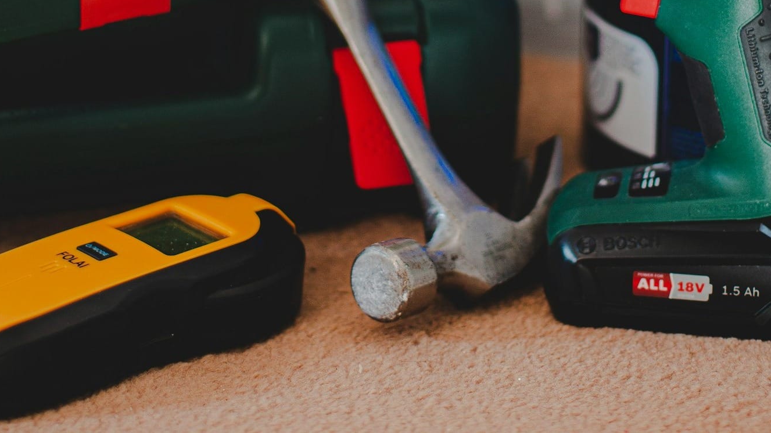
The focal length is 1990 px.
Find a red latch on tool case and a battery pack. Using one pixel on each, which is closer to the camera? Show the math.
Red latch on tool case: pixel (370, 122), depth ≈ 83.8 cm
Battery pack: pixel (700, 275), depth ≈ 76.0 cm
Comparison: 76.0 < 83.8
Closer to the camera: battery pack
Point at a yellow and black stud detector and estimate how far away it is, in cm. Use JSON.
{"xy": [100, 305], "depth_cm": 71.6}
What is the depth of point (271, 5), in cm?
84.3
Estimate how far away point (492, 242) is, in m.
0.790
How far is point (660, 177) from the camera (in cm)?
79.3
